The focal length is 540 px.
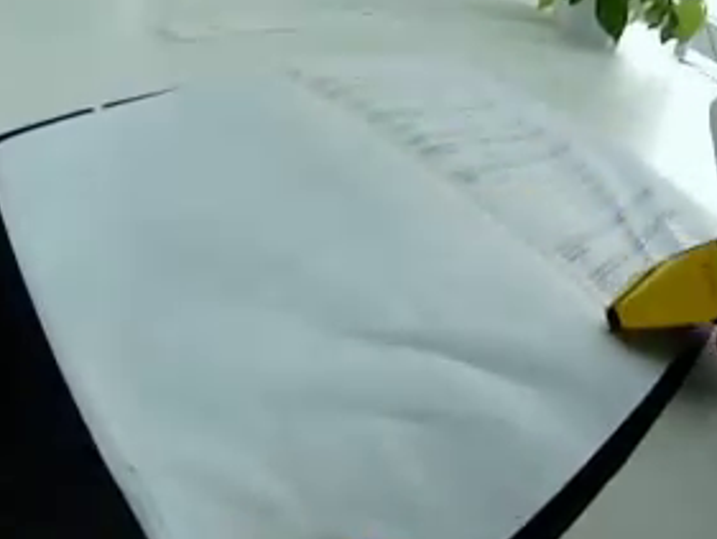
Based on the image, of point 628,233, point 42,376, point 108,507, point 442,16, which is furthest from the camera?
point 442,16

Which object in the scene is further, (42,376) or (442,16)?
(442,16)

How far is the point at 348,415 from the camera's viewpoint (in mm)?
152

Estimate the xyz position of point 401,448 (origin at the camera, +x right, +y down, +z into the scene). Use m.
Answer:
(0.013, 0.050, 0.146)

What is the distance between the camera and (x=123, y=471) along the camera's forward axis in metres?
0.125

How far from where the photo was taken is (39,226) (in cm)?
19.6

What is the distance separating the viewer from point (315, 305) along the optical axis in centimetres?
18.5

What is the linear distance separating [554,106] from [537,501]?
1.262 feet

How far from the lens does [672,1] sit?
29.62 inches

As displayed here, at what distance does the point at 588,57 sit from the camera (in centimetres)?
67.9

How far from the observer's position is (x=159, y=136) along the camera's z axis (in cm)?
26.4

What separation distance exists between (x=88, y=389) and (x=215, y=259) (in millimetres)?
72

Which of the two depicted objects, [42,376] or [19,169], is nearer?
[42,376]

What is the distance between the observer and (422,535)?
12.6cm

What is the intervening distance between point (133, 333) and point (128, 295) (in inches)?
0.74

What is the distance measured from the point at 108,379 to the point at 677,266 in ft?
0.648

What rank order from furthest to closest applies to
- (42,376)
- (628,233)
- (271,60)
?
(271,60)
(628,233)
(42,376)

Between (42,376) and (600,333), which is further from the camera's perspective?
(600,333)

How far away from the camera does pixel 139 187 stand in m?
0.226

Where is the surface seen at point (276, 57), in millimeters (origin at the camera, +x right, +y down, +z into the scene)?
(-61, -169, 399)

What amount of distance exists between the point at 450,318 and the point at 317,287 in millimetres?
49

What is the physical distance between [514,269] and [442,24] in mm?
504

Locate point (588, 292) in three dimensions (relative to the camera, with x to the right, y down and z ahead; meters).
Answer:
(0.099, 0.008, 0.216)
